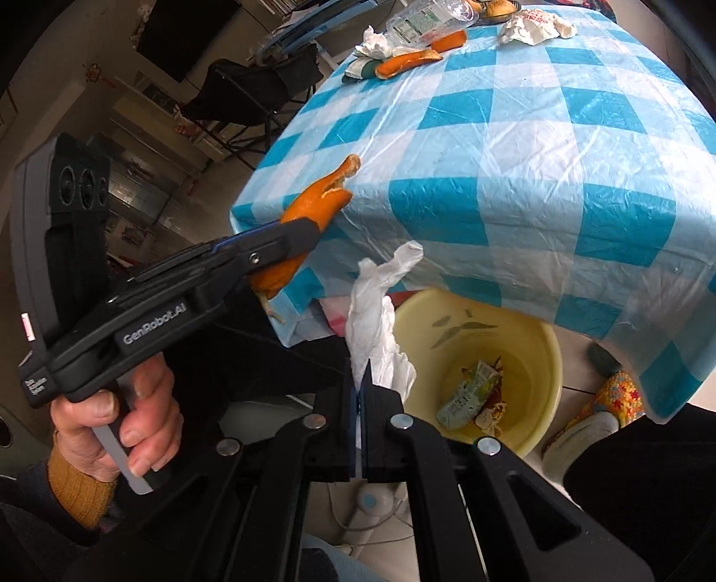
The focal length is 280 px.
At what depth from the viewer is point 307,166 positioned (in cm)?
22.6

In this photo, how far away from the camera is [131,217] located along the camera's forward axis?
320.4 centimetres

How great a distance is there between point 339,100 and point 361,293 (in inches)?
11.06

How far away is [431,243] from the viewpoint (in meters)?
0.178

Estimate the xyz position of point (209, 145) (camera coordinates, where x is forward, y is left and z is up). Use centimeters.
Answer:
(204.3, 142.3, 148.1)

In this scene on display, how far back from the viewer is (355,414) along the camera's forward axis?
88 mm

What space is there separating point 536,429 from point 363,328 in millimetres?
208

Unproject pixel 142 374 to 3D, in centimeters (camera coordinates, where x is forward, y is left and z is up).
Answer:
(9.8, 10.3, -3.6)

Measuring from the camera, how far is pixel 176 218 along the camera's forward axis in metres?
2.732

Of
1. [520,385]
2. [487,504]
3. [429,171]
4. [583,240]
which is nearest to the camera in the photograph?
[487,504]

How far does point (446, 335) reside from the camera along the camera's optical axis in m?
0.400

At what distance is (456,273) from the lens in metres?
0.210

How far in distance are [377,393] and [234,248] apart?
0.269ft

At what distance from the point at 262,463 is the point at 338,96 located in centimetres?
37.5

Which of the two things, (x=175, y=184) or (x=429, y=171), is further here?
(x=175, y=184)

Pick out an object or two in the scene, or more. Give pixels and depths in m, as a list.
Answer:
- white crumpled tissue (375, 322): 0.126 m
- yellow bin (543, 334): 0.224 m
- checked tablecloth (559, 148): 0.097 m
- crushed green-and-white carton (468, 393): 0.402 m

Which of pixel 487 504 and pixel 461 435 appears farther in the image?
pixel 461 435

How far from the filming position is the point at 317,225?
0.137 meters
